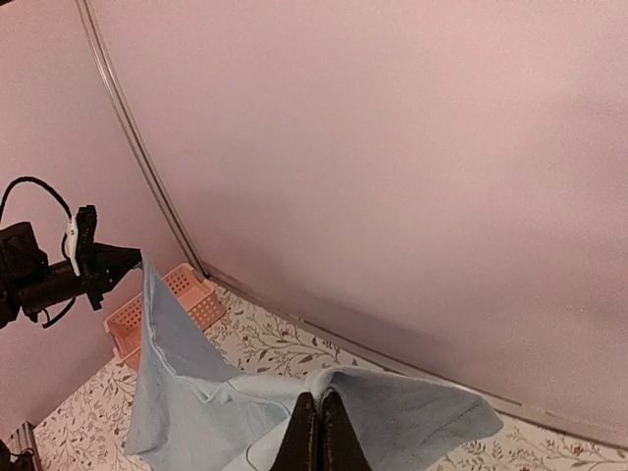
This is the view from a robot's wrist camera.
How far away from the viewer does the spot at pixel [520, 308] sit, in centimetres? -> 33.7 centimetres
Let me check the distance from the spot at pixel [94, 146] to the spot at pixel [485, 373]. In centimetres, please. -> 94.6 centimetres
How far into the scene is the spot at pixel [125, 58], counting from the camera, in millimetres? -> 591 millimetres
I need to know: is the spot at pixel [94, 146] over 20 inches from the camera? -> Yes
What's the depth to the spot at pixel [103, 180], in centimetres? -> 72.2 centimetres
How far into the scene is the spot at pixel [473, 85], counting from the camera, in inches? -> 9.7 inches
